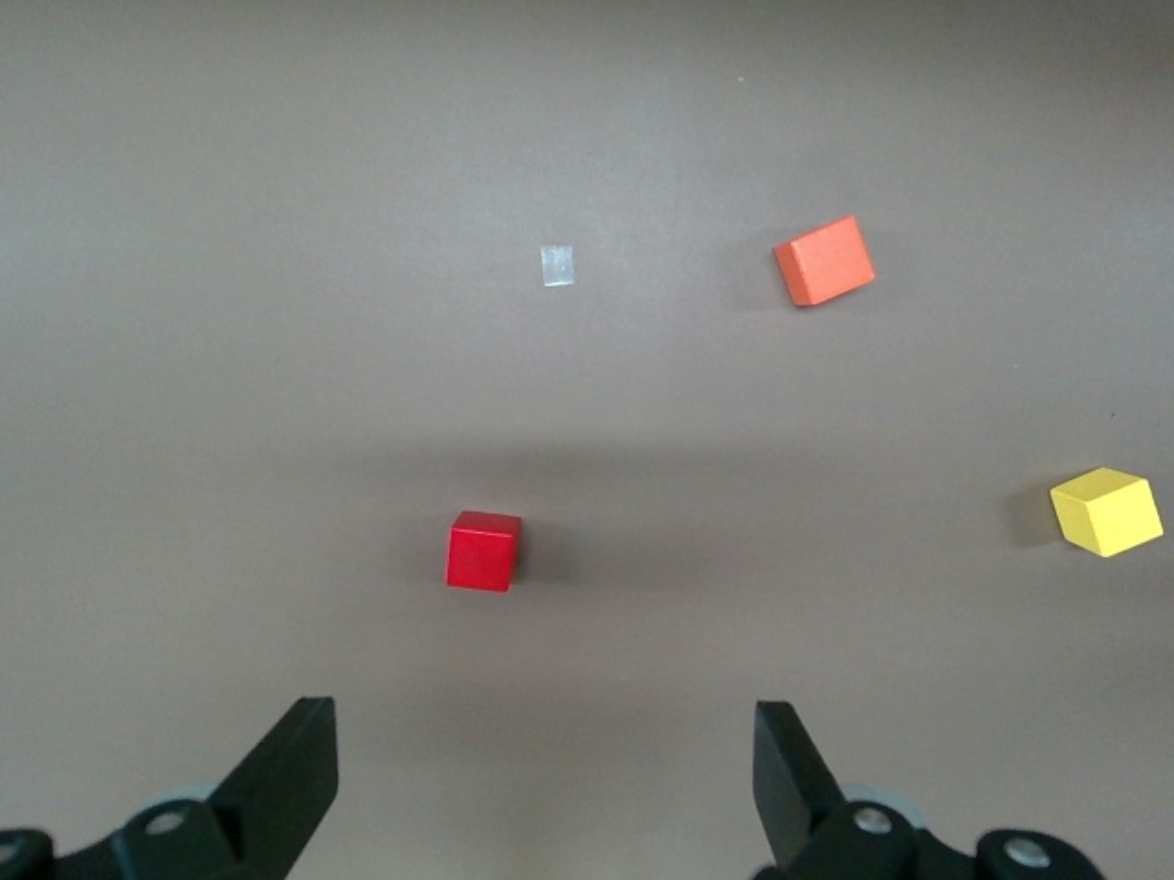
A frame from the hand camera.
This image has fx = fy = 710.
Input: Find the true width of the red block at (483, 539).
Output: About 0.051 metres.
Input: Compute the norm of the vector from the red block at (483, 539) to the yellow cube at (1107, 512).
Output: About 0.487 metres.
